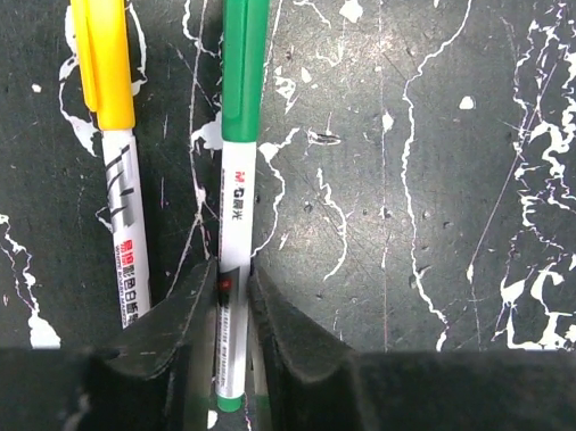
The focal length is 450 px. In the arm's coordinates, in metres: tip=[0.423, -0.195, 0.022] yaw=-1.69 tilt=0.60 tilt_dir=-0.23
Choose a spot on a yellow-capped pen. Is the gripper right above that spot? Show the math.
Yellow-capped pen: pixel (105, 59)
Going straight down, the gripper lands at: (231, 272)
Gap right in the image ≈ -0.036 m
Gap up in the image ≈ 0.067 m
Image right, in the arm's axes = (cos(yaw), sin(yaw)) = (cos(-1.69), sin(-1.69)) = (-0.119, -0.993)
Image up, in the arm's axes = (-sin(yaw), cos(yaw)) = (0.993, -0.119)
Move = gap right × image right + gap up × image up = -0.036 × (-0.119, -0.993) + 0.067 × (0.993, -0.119) = (0.071, 0.028) m
New position = tip + move = (0.423, -0.195) + (0.071, 0.028) = (0.494, -0.167) m
Length of the move = √(0.071² + 0.028²) = 0.076 m
Lined up (within 0.02 m)? 0.076 ≥ 0.02, so no
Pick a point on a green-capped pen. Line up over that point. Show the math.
Green-capped pen: pixel (243, 76)
Going straight down, the gripper lands at: (231, 272)
Gap right in the image ≈ 0.002 m
Gap up in the image ≈ 0.062 m
Image right, in the arm's axes = (cos(yaw), sin(yaw)) = (cos(-1.69), sin(-1.69)) = (-0.119, -0.993)
Image up, in the arm's axes = (-sin(yaw), cos(yaw)) = (0.993, -0.119)
Move = gap right × image right + gap up × image up = 0.002 × (-0.119, -0.993) + 0.062 × (0.993, -0.119) = (0.061, -0.009) m
New position = tip + move = (0.423, -0.195) + (0.061, -0.009) = (0.484, -0.204) m
Length of the move = √(0.061² + (-0.009)²) = 0.062 m
Lined up to begin with (within 0.02 m)? 0.062 ≥ 0.02, so no
